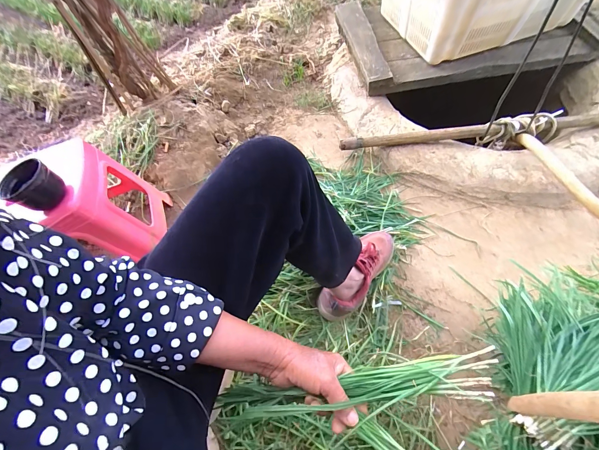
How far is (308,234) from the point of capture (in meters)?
0.456

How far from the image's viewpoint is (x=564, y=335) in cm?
47.8

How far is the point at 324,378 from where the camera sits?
13.56 inches

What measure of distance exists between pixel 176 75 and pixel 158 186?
0.523 m

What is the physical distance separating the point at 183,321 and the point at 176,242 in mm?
107

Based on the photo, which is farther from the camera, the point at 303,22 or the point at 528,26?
the point at 303,22

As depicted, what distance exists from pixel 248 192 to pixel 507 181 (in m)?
0.840

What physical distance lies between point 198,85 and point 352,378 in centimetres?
108.9

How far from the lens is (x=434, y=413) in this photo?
0.636 m

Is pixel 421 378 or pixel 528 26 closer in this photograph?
pixel 421 378

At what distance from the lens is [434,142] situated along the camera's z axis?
0.924 meters

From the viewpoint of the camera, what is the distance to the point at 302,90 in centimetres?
114.5

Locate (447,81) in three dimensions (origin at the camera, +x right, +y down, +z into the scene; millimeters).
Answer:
(537, -519, 1041)

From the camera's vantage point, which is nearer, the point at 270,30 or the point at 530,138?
the point at 530,138

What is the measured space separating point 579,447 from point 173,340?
587 mm

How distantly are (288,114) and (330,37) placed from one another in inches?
20.18

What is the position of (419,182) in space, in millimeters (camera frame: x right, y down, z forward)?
(373, -132, 894)

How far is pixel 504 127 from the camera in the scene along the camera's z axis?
2.912ft

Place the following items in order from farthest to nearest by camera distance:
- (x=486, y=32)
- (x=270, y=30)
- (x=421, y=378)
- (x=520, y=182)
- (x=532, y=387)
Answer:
(x=270, y=30) → (x=486, y=32) → (x=520, y=182) → (x=532, y=387) → (x=421, y=378)

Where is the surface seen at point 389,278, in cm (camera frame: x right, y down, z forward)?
(23.8, 14.1, 76.0)

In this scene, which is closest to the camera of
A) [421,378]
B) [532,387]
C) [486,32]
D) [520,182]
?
[421,378]

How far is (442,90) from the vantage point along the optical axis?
42.19 inches

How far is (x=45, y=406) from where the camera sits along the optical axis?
0.195 meters
